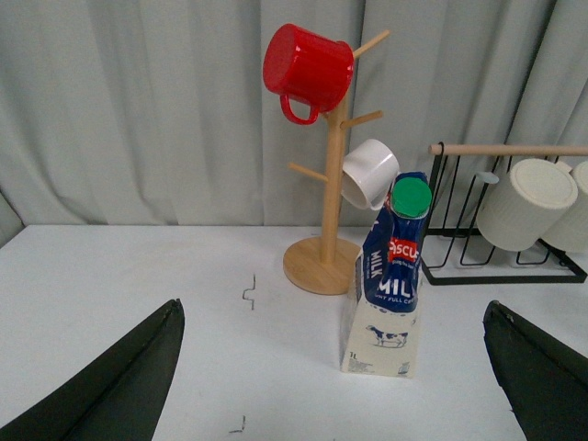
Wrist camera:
Check the wrist cam and decide if the hand goes up or down to aim at the cup @ [307, 66].
up
how far sideways is the green cap from the tool tip
right by 0.080m
